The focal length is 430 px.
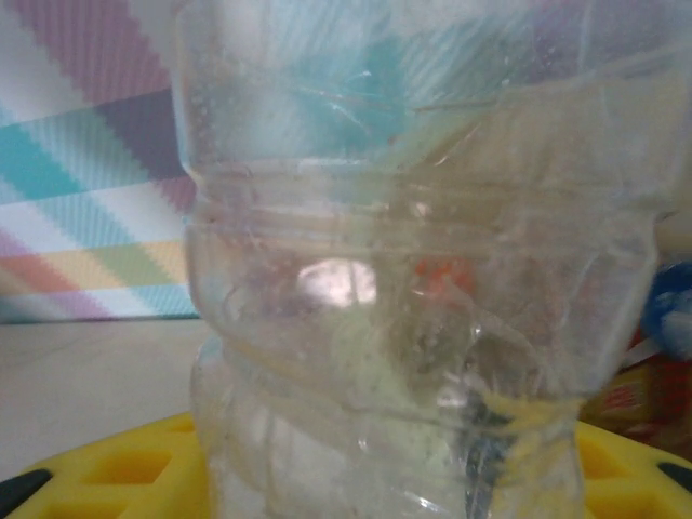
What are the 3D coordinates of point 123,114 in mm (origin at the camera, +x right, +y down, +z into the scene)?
(-188, -127, 364)

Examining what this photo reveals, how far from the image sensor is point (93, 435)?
564mm

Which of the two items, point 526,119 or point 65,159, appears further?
point 65,159

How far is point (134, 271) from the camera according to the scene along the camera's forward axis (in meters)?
0.572

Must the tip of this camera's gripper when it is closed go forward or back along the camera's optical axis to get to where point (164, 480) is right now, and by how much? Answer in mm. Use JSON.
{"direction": "back", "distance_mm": 29}

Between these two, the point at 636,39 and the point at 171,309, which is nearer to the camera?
the point at 636,39

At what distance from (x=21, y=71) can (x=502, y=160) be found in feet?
1.257

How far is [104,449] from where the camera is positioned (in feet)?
0.225

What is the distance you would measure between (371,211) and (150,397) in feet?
1.551

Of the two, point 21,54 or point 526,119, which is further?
point 21,54

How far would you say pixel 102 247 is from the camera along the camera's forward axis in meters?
0.535

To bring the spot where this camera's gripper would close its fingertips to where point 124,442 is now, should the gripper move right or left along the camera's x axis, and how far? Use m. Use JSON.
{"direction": "left", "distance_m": 0.038}

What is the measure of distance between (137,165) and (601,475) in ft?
1.448

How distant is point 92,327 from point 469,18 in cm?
70.1

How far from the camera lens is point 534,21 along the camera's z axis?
10.20 inches

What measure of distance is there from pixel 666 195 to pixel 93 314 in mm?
765

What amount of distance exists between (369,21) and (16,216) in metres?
0.487

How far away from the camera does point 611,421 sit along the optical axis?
27.0 cm

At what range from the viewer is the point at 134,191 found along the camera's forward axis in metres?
0.443

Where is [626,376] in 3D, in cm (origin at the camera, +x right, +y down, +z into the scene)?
(18.4, 7.4, 27.1)

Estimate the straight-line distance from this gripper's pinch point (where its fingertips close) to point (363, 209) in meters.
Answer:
0.180

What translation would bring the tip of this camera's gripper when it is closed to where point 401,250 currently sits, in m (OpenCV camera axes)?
(0.035, -0.042, 0.165)

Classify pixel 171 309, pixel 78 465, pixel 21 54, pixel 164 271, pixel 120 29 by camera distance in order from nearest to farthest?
pixel 78 465 → pixel 120 29 → pixel 21 54 → pixel 164 271 → pixel 171 309

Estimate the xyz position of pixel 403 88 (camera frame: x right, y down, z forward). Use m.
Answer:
(0.039, -0.107, 0.261)

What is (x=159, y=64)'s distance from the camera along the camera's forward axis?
0.323 m

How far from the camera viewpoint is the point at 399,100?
0.263 m

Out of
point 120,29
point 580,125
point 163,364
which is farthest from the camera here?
point 163,364
